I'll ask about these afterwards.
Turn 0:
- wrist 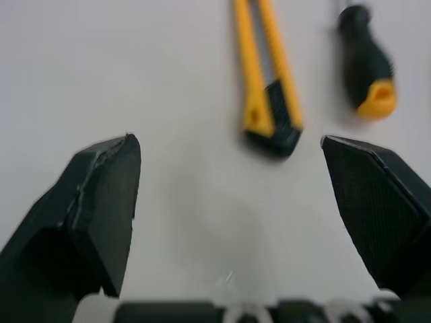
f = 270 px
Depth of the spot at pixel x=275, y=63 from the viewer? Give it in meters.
0.167
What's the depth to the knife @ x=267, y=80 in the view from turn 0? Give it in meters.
0.162
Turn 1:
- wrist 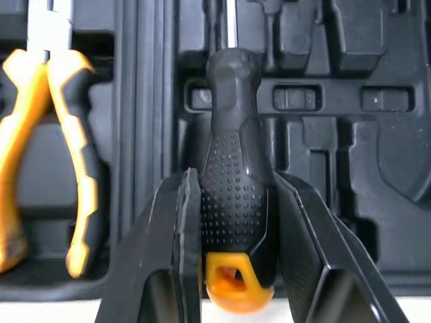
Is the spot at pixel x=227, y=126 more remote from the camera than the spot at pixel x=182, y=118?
no
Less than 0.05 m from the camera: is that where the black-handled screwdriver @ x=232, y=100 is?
no
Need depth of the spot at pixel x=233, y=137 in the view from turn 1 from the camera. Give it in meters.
0.087
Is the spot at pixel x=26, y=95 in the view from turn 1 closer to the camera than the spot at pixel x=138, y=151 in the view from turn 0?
no
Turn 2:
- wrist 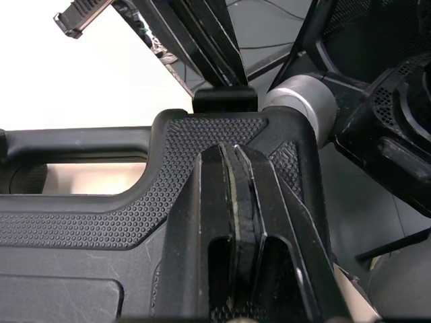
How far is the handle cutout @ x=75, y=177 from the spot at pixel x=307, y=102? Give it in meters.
0.231
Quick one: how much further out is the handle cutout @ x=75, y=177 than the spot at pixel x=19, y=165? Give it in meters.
0.022
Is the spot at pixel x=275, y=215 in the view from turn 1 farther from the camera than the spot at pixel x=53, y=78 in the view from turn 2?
no
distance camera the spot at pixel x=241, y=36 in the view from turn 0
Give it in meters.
0.177
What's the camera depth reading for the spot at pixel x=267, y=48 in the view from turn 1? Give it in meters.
0.124
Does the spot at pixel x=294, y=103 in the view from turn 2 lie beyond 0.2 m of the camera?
yes
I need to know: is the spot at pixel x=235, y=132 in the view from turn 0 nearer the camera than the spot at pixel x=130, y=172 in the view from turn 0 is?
no
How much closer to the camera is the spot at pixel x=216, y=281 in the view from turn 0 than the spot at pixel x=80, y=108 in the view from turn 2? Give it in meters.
0.076
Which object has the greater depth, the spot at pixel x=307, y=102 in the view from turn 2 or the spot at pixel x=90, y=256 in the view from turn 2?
spot at pixel x=307, y=102 in the view from turn 2
